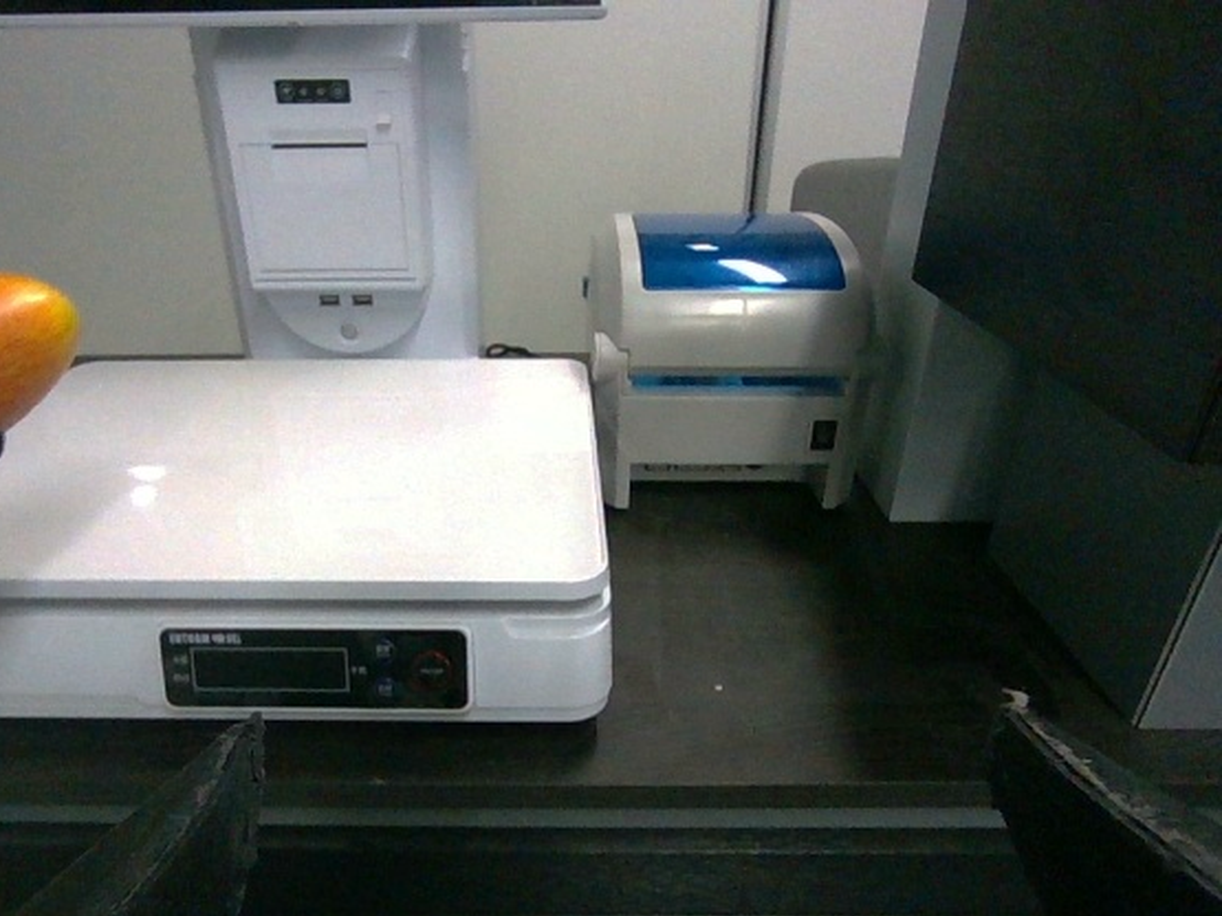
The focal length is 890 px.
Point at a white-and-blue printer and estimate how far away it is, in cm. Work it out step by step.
Pixel: (729, 320)
Edge pixels: (593, 361), (859, 361)
Size in pixels = 859 - 593 = 266 px
True size ≈ 16.7 cm
Depth = focal length × true size / size in pixels = 890 × 16.7 / 266 = 55.9 cm
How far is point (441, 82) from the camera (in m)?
0.595
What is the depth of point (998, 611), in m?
0.501
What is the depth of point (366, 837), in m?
0.399
